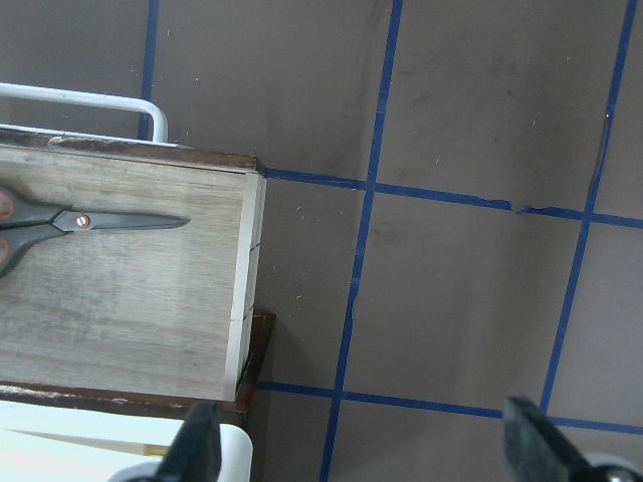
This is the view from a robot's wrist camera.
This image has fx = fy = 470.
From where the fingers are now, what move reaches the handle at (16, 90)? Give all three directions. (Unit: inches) left: 9.4 inches, up: 5.9 inches, forward: 7.6 inches
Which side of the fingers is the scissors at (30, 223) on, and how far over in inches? left: 9.7 inches
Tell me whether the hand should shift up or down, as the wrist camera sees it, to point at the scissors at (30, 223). up
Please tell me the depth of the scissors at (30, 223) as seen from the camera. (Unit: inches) 14.6 inches
